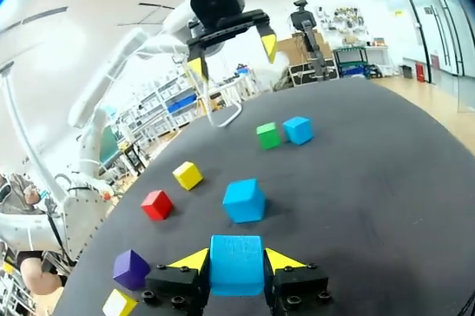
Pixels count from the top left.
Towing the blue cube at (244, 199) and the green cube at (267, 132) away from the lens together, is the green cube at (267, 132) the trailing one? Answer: no
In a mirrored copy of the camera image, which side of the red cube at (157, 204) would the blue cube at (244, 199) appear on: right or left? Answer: left
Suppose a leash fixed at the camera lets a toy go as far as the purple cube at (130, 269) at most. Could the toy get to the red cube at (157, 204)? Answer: no
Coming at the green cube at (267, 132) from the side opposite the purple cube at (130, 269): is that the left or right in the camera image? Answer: right
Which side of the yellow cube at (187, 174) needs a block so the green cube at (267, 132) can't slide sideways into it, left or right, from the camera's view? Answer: right
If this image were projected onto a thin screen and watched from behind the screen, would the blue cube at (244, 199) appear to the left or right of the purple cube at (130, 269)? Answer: left
